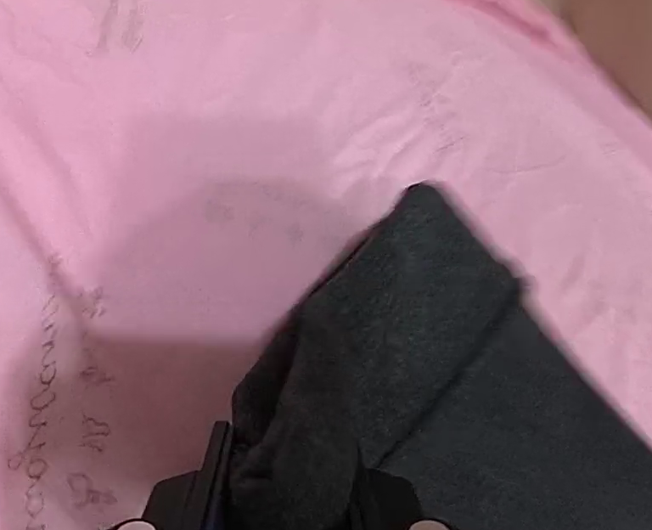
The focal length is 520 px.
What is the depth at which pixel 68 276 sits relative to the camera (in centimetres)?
16.8

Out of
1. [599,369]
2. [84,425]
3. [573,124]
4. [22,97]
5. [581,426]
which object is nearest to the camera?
[84,425]

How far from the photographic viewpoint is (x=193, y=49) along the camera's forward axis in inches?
10.75

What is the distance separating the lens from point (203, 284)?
18.6 cm

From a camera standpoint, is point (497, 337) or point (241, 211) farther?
point (241, 211)

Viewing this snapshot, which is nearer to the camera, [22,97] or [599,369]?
[22,97]

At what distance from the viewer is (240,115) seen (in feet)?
0.823

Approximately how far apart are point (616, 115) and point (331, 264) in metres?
0.381

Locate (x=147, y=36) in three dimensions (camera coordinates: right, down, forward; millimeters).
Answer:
(-99, -132, 267)

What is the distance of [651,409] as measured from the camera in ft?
0.788

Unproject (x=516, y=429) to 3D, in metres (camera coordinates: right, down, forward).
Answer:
(0.068, 0.057, 0.170)

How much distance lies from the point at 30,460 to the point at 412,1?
0.458 m

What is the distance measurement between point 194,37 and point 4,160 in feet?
0.468

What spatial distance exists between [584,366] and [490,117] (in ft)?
0.623

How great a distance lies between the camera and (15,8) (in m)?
0.247

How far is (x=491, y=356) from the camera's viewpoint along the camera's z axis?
0.182m

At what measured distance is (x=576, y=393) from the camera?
192mm

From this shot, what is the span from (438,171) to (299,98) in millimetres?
86

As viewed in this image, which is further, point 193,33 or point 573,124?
point 573,124

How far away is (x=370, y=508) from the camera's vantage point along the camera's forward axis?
8.3cm

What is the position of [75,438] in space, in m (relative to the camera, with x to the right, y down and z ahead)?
(-0.074, 0.051, 0.138)

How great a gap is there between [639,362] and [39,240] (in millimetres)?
304

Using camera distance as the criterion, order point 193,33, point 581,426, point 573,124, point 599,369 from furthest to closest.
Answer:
point 573,124, point 193,33, point 599,369, point 581,426
